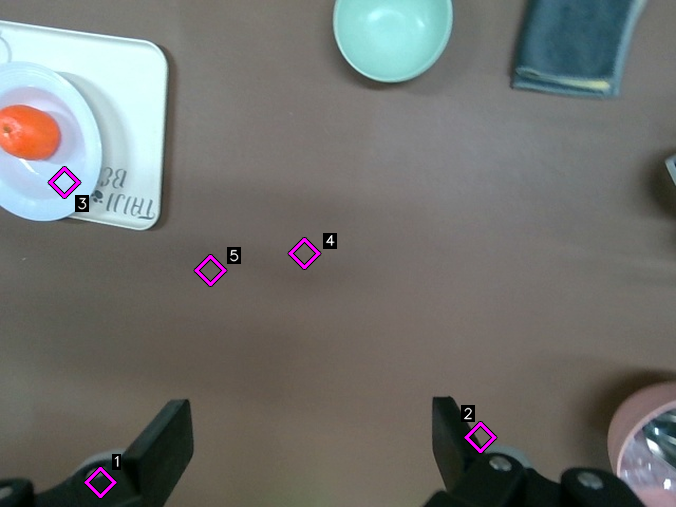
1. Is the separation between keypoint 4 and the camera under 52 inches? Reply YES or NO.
YES
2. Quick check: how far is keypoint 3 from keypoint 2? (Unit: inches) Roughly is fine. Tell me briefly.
Approximately 29 inches.
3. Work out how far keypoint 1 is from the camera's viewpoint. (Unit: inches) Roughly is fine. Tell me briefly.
About 4 inches from the camera.
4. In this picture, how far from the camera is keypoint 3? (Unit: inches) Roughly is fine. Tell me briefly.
24 inches.
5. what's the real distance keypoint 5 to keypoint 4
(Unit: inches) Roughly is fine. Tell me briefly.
About 6 inches apart.
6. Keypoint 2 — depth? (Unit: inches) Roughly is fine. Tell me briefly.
Roughly 24 inches from the viewpoint.
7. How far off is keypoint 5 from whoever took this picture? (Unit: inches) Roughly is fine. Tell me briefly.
24 inches, roughly.
